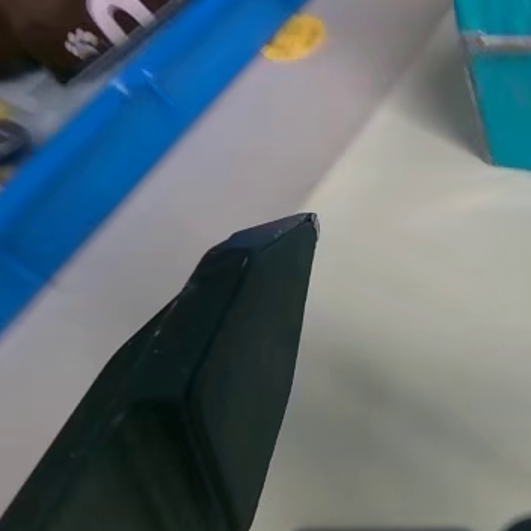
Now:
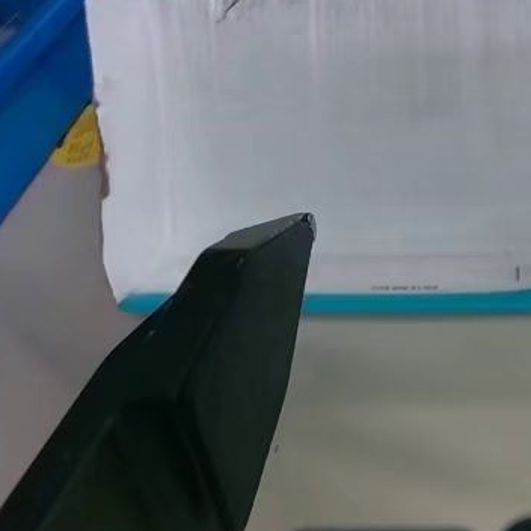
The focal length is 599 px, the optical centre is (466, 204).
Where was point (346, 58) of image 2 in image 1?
out of view
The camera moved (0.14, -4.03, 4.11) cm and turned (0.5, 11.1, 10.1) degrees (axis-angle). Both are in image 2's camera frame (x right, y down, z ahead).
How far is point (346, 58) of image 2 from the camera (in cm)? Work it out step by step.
Same point in image 1: out of view, so can't triangulate
Estimated depth ≈ 25.5 cm
